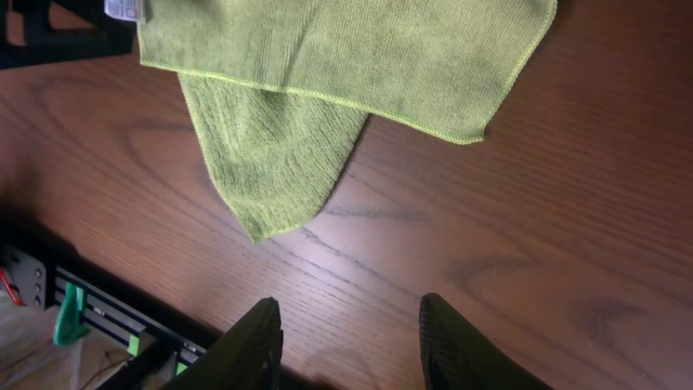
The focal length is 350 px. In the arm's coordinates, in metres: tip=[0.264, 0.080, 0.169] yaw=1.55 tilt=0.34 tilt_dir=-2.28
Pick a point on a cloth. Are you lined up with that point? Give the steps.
Cloth: at (415, 61)
Where the gripper would land: (408, 189)
Error right in the image ≈ 0.002 m
Error up in the image ≈ 0.090 m
Image right, in the arm's axes = (cos(yaw), sin(yaw)) = (cos(1.55), sin(1.55)) = (0.021, 1.000)
Image up, in the arm's axes = (-sin(yaw), cos(yaw)) = (-1.000, 0.021)
Move = error right × image right + error up × image up = 0.002 × (0.021, 1.000) + 0.090 × (-1.000, 0.021) = (-0.090, 0.004) m
Goal = tip + move = (0.264, 0.080) + (-0.090, 0.004) = (0.174, 0.084) m
Length of the move = √((-0.090)² + 0.004²) = 0.090 m
Lined up (within 0.02 m)? 0.090 ≥ 0.02, so no
